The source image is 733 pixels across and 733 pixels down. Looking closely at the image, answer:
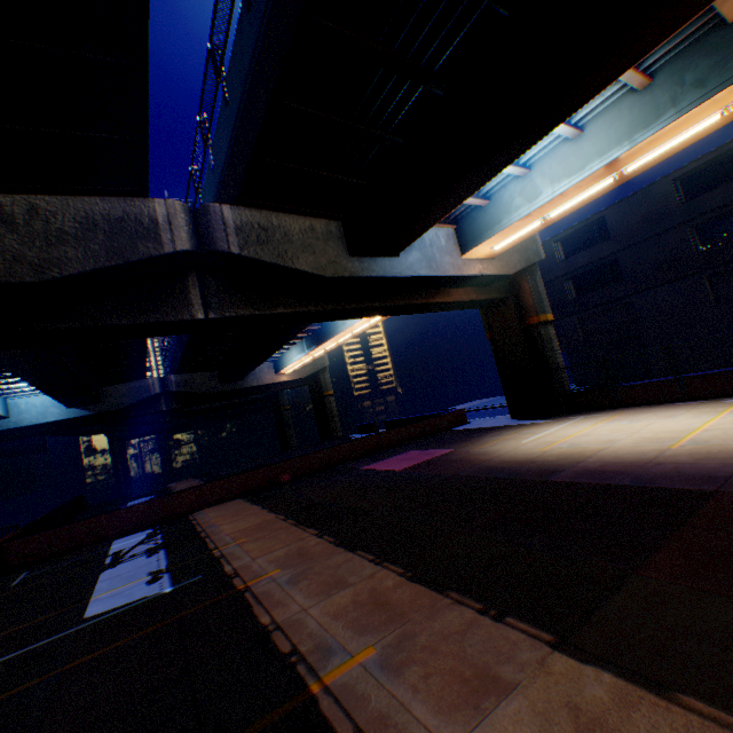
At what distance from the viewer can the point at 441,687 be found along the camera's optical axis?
3328mm

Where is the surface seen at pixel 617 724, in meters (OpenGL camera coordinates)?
(1.81, -2.58, -2.64)

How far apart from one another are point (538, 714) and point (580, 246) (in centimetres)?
3006

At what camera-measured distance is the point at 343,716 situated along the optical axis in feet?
10.7

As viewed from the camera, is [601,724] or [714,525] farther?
[714,525]

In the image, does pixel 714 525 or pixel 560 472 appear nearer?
pixel 714 525

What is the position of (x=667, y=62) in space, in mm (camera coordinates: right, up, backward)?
(7383, 7467, -9000)

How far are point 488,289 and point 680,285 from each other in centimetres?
1321

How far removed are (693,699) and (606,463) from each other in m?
6.77

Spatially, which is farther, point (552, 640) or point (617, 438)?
point (617, 438)

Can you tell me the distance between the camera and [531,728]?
2756mm

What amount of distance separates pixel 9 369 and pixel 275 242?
46.6ft

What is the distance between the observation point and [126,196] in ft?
30.5

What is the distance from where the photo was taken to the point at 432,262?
46.7ft

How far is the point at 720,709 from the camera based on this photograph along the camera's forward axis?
258cm

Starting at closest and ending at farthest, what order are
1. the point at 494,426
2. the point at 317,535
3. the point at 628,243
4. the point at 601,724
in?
the point at 601,724 < the point at 317,535 < the point at 494,426 < the point at 628,243

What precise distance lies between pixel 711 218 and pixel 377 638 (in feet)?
89.3

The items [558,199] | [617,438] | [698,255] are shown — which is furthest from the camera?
[698,255]

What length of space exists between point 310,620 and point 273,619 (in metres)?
0.65

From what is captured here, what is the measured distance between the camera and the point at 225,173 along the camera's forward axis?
10930 mm

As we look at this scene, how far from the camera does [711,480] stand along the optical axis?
633 centimetres

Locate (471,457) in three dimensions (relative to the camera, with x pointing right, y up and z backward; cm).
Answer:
(365, -317, -1277)

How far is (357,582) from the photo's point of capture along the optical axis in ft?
18.7
